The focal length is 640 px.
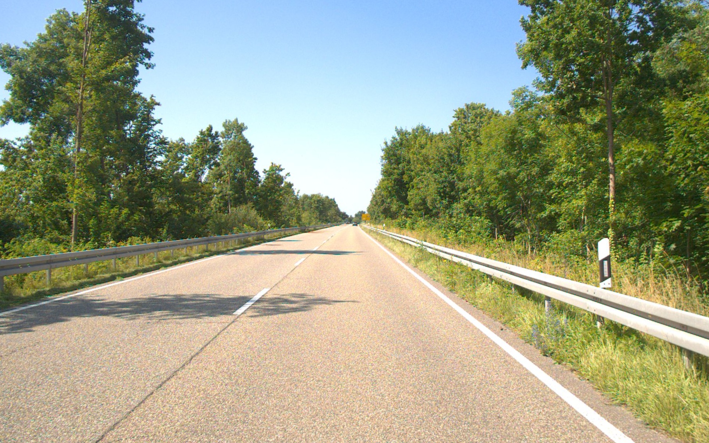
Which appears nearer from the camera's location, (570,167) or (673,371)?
(673,371)

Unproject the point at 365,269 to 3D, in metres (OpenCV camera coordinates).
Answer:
(0.37, 1.47, 20.48)

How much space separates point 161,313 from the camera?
34.9ft

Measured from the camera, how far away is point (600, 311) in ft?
24.3

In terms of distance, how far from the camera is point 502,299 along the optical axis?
10311 millimetres

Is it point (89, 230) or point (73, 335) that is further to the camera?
point (89, 230)

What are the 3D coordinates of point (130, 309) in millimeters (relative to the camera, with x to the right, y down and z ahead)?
(-3880, 1450, 11118)

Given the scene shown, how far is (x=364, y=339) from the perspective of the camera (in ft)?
26.8

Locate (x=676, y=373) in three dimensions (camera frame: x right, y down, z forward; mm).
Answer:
(2699, 1220, 5321)

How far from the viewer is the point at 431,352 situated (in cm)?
755

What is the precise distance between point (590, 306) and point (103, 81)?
89.3 ft

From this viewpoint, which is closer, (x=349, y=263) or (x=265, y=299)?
(x=265, y=299)

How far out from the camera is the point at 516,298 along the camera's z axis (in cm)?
1066

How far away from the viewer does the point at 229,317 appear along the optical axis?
401 inches

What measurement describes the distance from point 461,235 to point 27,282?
53.1 ft

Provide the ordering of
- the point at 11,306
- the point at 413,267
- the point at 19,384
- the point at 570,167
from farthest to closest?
the point at 413,267, the point at 570,167, the point at 11,306, the point at 19,384

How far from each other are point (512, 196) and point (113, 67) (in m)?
19.2

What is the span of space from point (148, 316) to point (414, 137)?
2605 inches

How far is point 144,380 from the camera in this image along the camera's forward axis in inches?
243

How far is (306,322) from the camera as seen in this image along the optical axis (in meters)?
9.79

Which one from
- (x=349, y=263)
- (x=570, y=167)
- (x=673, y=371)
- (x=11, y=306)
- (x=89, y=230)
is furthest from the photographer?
(x=89, y=230)

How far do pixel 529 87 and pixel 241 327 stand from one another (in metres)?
17.0

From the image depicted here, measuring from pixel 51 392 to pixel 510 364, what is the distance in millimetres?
4504
